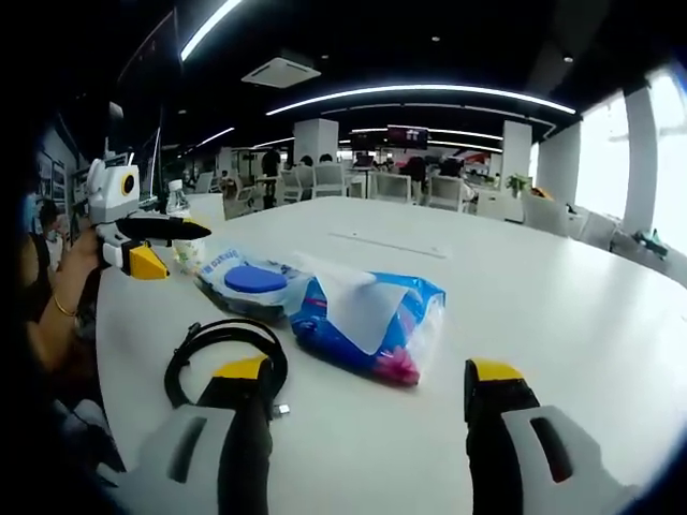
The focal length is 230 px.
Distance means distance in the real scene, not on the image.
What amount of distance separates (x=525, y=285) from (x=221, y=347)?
1.566ft

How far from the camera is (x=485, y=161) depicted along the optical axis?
4.386 meters

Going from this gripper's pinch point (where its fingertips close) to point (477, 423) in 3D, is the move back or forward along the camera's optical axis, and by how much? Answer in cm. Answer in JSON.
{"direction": "back", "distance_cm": 6.2}

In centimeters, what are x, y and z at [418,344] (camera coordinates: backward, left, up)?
(-17.7, -4.7, -7.0)

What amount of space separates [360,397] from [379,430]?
35 mm

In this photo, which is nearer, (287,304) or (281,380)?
(281,380)

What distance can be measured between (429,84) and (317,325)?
170.41 inches

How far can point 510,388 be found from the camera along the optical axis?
0.068 metres

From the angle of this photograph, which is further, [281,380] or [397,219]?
[397,219]

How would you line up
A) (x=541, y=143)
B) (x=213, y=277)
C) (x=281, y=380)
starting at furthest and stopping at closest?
(x=541, y=143) → (x=213, y=277) → (x=281, y=380)

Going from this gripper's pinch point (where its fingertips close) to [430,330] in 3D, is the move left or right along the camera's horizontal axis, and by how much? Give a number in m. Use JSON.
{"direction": "right", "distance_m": 0.052}

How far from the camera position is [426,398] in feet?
0.529

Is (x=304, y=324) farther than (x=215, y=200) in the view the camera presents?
No

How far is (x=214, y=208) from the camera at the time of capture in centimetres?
175.8

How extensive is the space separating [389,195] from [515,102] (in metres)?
3.498

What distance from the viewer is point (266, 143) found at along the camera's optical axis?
4.732 metres

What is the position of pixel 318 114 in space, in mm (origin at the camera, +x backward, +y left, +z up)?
(-4476, 1035, 3472)

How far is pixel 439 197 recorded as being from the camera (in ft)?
9.116

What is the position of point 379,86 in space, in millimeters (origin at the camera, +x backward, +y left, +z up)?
(-3201, -310, 3161)

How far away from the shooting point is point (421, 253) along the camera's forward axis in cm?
46.9

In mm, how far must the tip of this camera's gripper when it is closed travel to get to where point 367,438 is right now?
73

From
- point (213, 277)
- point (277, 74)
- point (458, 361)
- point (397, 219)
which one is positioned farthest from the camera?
point (277, 74)

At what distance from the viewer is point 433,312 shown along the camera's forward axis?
20.9cm

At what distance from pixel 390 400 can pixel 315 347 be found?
0.091 m

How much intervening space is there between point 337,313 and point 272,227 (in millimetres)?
508

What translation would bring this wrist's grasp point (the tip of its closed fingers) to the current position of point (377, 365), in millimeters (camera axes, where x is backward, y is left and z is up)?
(-53, -2, -34)

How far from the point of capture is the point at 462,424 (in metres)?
0.133
